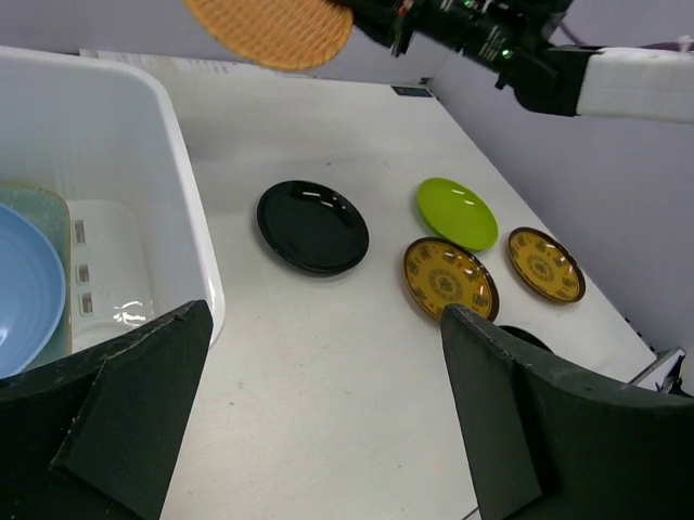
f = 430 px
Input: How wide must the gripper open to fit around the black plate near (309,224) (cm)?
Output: Looks like 14.9 cm.
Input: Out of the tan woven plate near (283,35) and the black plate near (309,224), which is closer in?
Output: the tan woven plate
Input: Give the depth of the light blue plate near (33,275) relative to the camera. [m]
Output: Somewhere near 0.345 m.
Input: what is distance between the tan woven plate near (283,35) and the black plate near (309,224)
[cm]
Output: About 22.4 cm apart.
